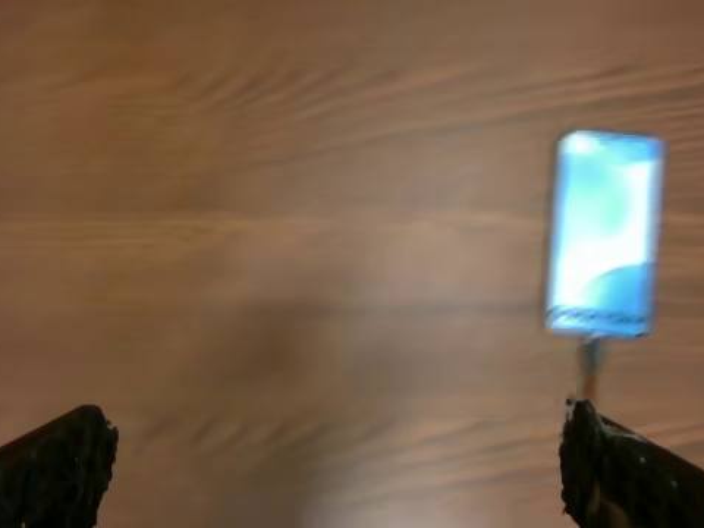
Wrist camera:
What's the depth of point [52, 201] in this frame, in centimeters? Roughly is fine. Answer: 39 centimeters
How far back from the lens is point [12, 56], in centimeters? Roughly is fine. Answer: 40 centimeters
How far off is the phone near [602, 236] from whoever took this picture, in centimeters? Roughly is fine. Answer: 38 centimeters
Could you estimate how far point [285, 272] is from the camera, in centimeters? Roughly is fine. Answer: 38 centimeters
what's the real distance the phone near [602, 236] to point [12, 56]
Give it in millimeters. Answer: 516 millimeters
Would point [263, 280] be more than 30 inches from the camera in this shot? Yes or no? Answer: No
